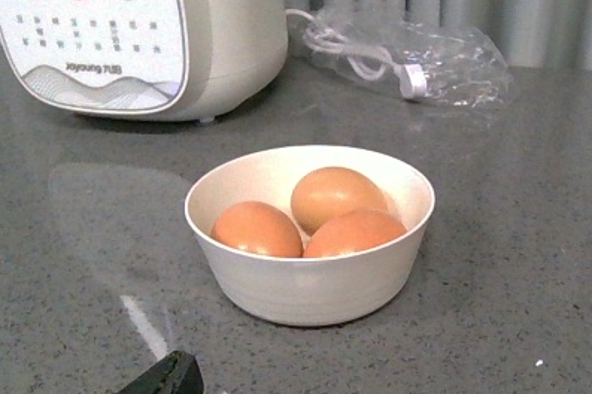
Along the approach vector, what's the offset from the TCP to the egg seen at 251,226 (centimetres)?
Approximately 15.9 centimetres
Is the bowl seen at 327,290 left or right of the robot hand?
Left
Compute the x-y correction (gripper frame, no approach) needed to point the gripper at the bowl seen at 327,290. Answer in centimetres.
Left by 3.2 centimetres, down by 7.5 centimetres
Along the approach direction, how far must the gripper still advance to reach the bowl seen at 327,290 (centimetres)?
Approximately 13.0 centimetres
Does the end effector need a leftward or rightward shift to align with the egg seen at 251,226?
Left
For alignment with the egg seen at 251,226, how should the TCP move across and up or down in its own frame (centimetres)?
Left by 6.8 centimetres, down by 6.0 centimetres
